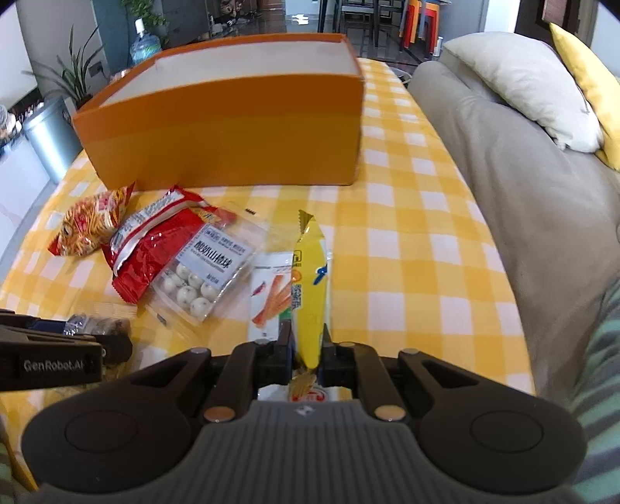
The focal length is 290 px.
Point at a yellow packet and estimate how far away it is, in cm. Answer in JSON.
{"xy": [309, 289], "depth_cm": 10.6}
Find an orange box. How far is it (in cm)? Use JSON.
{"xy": [257, 109], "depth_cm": 21.4}
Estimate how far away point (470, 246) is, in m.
0.23
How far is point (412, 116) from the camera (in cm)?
37.8
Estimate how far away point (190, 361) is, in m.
0.08
